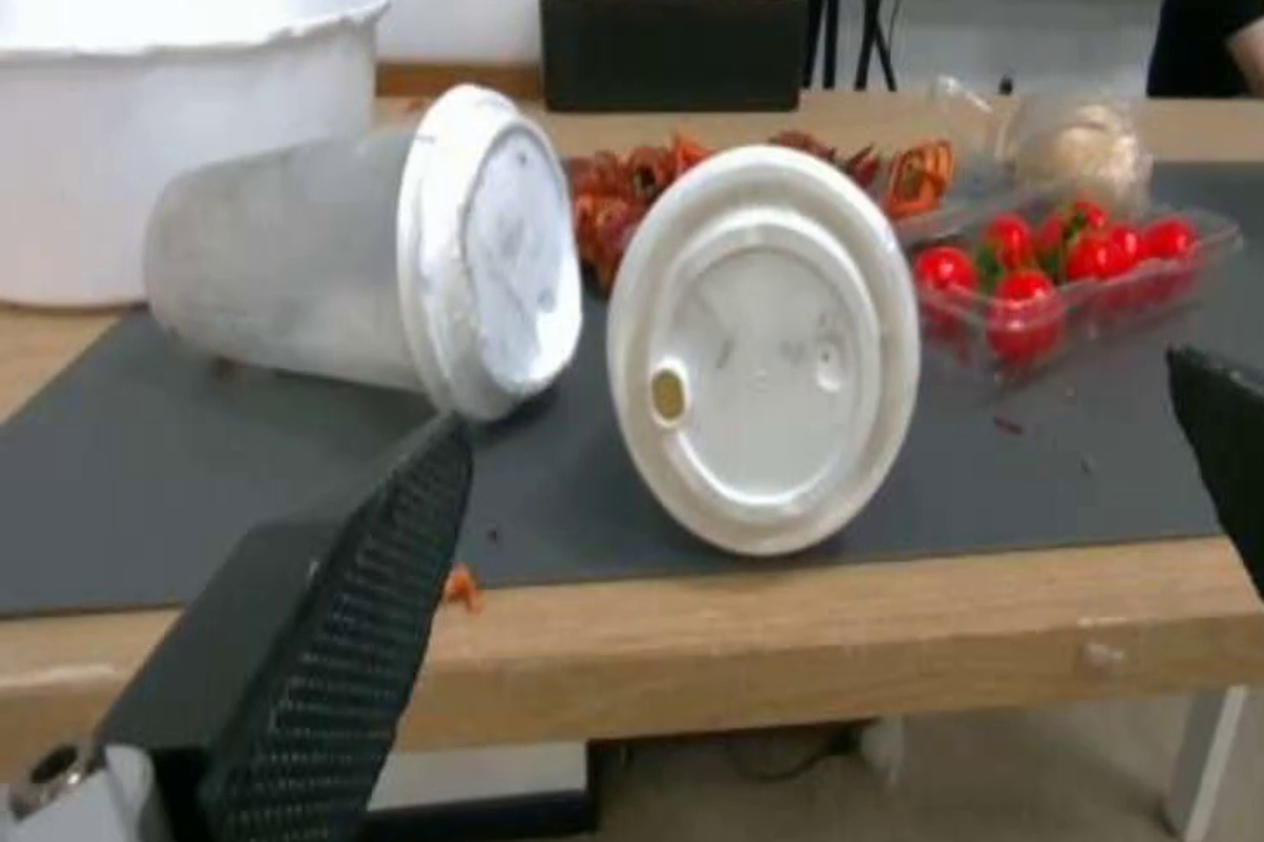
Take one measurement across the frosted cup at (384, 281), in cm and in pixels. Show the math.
True size: about 15.2 cm
Endpoints: (191, 343), (572, 222)
Apparent size = sqrt((572 - 191)^2 + (343 - 222)^2) = 400 px
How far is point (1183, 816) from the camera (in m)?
1.133
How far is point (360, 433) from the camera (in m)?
0.306
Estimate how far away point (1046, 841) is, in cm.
113.3
